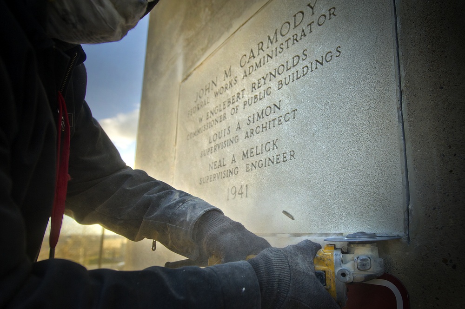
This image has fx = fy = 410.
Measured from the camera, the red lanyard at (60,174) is 53.6 centimetres away.
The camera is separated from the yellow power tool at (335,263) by 52.5 centimetres.
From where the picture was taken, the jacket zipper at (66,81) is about 51.2 centimetres away.
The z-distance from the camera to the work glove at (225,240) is 58.3 centimetres.
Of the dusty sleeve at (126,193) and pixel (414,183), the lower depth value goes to pixel (414,183).
